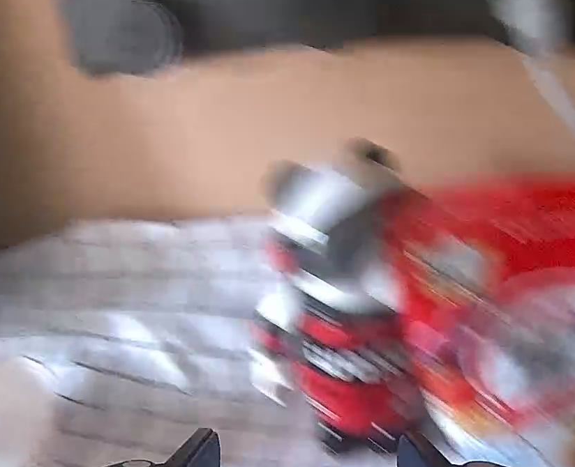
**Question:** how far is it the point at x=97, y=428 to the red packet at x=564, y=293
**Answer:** 16.8 in

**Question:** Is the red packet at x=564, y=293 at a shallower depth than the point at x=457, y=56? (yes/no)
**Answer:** yes

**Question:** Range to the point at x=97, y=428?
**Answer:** 18.1 in

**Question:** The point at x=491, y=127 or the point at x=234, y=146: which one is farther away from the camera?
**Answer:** the point at x=234, y=146

